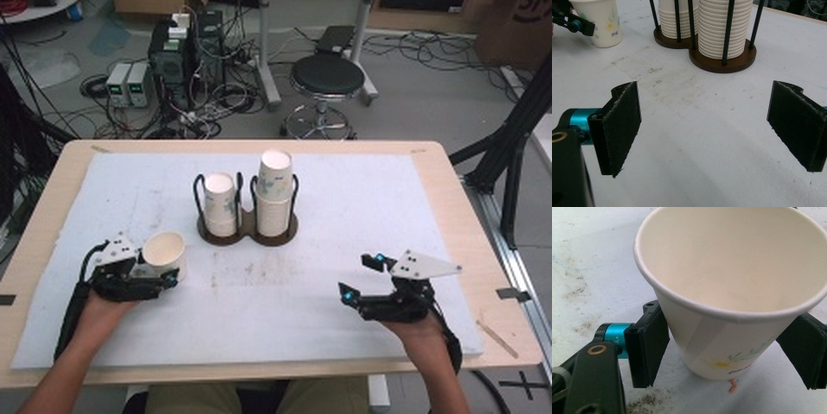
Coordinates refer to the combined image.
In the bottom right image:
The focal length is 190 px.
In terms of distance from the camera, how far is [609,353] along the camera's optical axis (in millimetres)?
64

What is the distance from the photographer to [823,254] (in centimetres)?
5.7

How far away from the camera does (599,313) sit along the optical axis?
0.145m

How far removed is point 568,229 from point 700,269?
0.659ft

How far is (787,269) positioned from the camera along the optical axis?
0.071 metres

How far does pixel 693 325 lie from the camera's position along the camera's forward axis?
53 mm

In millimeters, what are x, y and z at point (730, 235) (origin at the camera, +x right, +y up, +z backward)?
(19, 34, -83)

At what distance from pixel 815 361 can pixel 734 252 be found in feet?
0.189

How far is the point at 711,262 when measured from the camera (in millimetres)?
92

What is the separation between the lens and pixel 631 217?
23.8 cm

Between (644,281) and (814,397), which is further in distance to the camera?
(644,281)

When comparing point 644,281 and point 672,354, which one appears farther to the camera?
point 644,281

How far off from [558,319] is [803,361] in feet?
0.517

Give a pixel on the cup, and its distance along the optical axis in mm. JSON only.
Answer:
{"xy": [734, 293], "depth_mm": 100}

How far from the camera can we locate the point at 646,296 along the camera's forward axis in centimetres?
15.6

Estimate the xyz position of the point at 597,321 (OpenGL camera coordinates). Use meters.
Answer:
(-0.066, -0.008, -0.141)

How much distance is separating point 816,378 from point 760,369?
0.051 m

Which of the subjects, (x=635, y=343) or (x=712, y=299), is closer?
(x=635, y=343)
